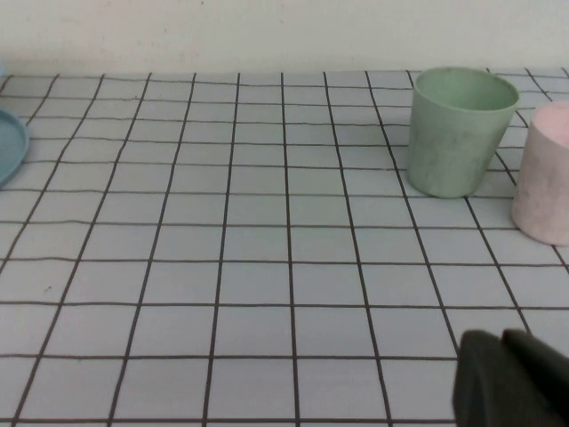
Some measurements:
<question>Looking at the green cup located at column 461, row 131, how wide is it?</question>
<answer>6cm</answer>
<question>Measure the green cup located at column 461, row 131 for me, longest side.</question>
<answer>10cm</answer>
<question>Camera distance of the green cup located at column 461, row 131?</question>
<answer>36cm</answer>
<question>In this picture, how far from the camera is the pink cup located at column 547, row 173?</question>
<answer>34cm</answer>
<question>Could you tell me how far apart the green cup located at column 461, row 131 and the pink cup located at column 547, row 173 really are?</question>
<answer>6cm</answer>
